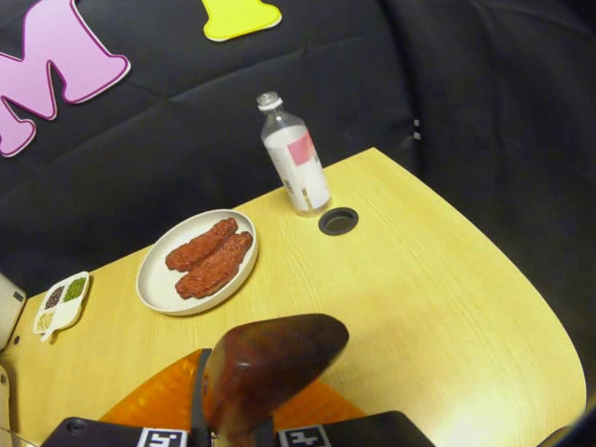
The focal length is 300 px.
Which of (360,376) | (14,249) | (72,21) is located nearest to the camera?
(360,376)

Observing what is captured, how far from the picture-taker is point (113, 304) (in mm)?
395

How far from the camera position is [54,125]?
395mm

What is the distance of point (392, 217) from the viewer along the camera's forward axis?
367 millimetres

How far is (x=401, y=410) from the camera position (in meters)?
0.185

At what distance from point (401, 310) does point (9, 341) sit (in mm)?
815

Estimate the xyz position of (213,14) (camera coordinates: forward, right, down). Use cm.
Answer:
(40.5, -12.7, -45.4)

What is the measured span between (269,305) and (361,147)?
0.510 metres

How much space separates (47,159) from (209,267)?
0.444m

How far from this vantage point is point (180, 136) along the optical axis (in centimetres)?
51.4

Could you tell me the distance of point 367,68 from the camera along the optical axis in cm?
57.6

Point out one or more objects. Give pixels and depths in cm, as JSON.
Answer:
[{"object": "dark brown wooden spoon", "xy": [262, 367], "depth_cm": 5.6}, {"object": "pink label", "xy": [299, 153], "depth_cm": 35.8}]

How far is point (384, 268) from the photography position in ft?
1.020

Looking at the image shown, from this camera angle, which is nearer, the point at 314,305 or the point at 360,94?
the point at 314,305

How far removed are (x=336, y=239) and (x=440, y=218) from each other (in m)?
0.137

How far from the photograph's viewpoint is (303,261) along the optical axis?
35.8 cm

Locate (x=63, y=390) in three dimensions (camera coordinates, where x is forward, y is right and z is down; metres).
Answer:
(0.261, -0.326, 0.296)

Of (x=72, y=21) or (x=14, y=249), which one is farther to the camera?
(x=14, y=249)
